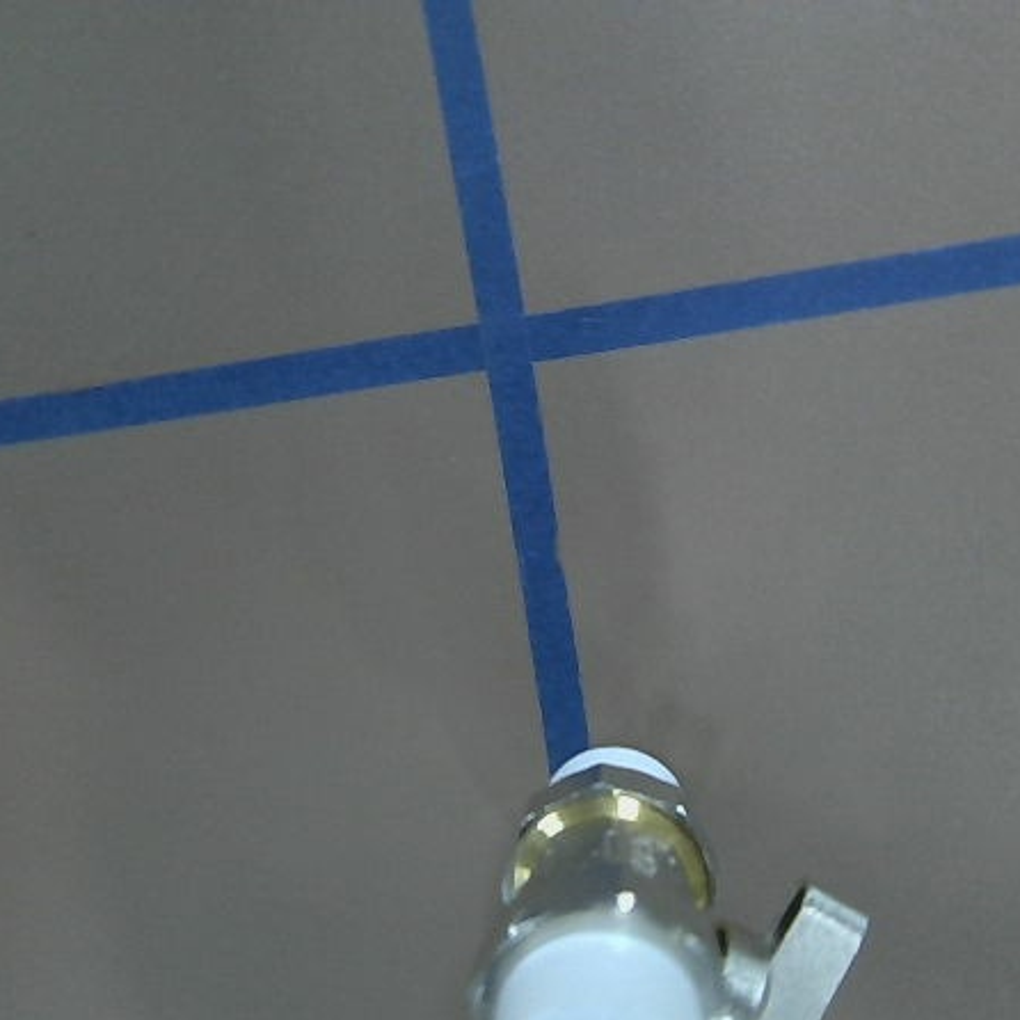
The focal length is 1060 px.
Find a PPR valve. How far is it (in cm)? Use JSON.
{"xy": [614, 989], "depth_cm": 15.2}
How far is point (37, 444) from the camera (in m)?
0.236
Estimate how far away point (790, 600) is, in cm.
22.9
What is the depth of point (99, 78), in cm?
22.4
